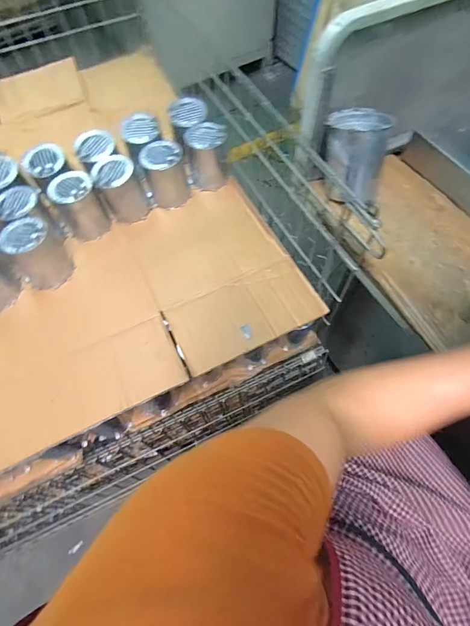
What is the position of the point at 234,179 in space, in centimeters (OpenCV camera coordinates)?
(-0.2, -31.1, 80.0)

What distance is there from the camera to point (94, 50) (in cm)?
94.0

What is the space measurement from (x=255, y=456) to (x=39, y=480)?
0.628 metres

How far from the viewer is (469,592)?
16.94 inches

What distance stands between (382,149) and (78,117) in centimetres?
79.9

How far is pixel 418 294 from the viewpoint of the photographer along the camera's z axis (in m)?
0.491

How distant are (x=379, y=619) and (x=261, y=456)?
0.375ft

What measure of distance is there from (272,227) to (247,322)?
0.759ft

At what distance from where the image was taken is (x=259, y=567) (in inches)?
6.10

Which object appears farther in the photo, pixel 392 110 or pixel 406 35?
pixel 392 110

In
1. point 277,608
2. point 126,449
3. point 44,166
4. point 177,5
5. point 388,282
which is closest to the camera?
point 277,608

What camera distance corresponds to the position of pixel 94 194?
0.715m

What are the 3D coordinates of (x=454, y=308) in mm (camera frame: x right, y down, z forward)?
(303, -6, 474)

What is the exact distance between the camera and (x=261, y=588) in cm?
14.8

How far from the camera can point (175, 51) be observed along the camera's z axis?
1907 millimetres

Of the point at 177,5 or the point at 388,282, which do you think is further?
the point at 177,5

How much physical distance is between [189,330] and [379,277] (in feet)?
1.122

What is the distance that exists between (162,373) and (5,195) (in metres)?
0.480

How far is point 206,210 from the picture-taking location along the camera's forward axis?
0.787m

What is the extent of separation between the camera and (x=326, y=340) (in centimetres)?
105.3

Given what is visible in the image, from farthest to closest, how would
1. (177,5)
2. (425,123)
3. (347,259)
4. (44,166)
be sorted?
(177,5), (44,166), (425,123), (347,259)

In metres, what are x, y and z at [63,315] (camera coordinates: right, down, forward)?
(-0.334, 0.005, 0.669)
